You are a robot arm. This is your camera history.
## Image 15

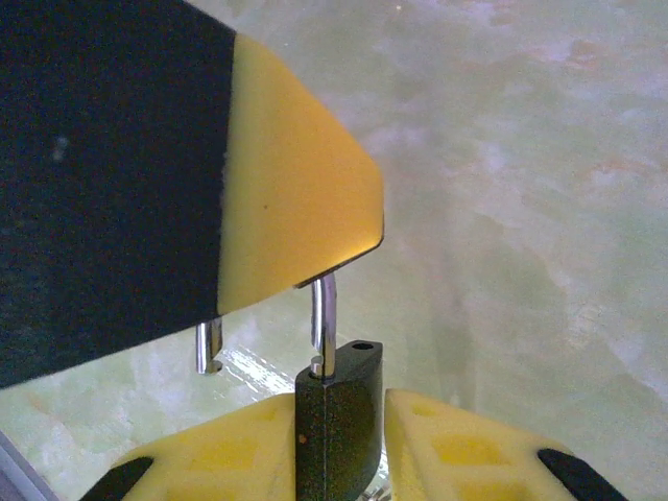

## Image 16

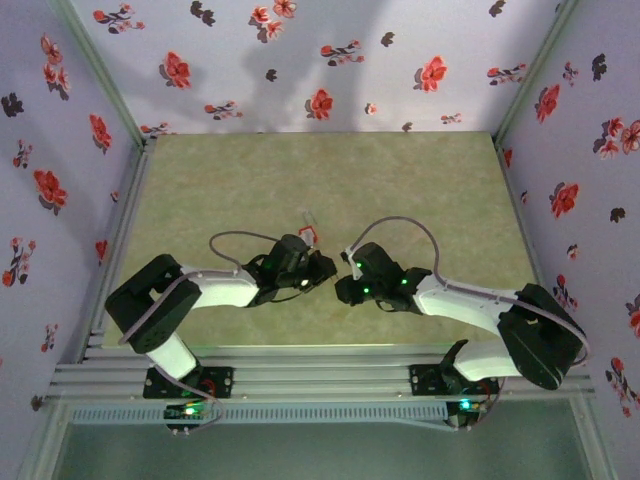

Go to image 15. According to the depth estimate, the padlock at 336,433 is 7.9 cm from the camera.
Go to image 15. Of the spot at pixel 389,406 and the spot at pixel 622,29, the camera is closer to the spot at pixel 389,406.
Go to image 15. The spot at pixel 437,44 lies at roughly 14.6 cm from the camera.
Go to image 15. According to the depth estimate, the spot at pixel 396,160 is 14.6 cm from the camera.
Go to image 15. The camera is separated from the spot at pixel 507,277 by 12.8 cm.
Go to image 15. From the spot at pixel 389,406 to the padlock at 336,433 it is 1.2 cm.
